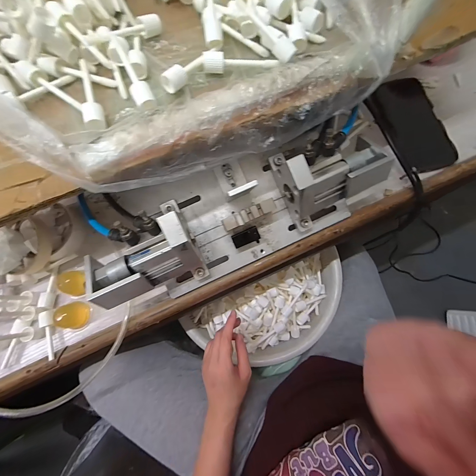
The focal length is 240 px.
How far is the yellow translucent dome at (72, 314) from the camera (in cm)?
33.2
